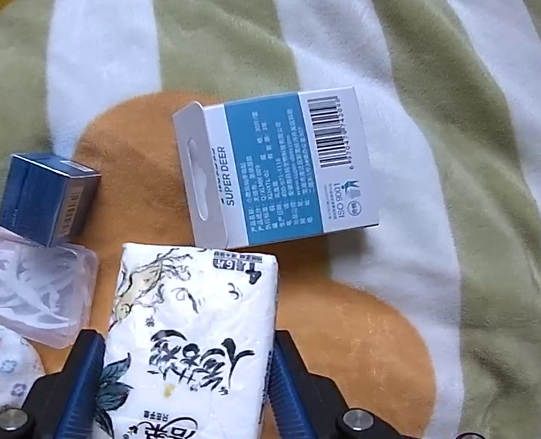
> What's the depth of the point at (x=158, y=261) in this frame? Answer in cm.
Close to 11.0 centimetres.
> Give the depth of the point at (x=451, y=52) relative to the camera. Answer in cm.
It's 24.5 centimetres away.
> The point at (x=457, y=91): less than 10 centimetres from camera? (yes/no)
no
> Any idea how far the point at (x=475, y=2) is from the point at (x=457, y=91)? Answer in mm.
That's roughly 86 millimetres.
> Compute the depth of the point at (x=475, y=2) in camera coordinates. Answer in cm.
Somewhere near 24.8 centimetres.
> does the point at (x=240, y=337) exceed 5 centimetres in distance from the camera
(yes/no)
yes
